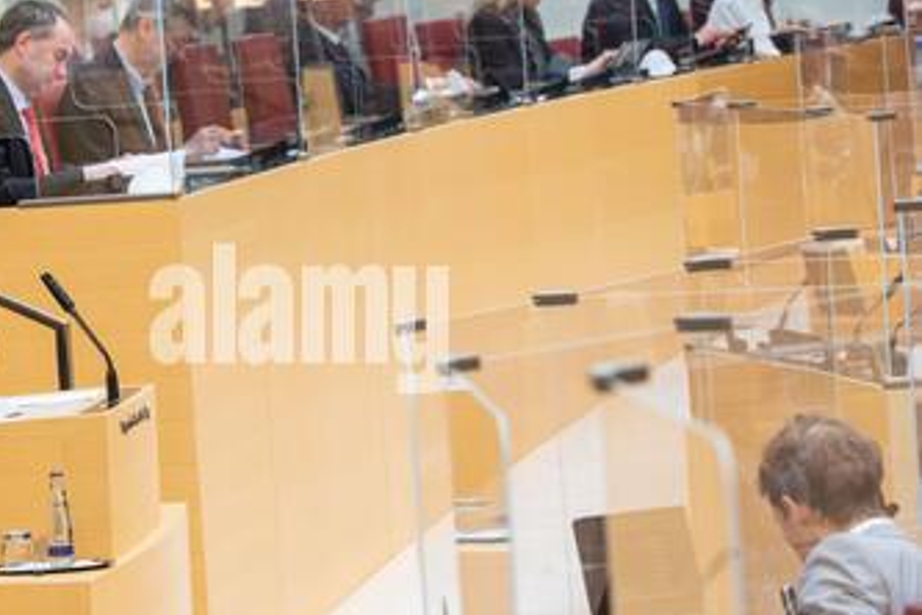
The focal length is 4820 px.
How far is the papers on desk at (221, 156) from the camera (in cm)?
1419.3
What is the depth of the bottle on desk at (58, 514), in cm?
1067.2
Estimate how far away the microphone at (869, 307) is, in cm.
1165.6
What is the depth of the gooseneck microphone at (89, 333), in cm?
1106.7
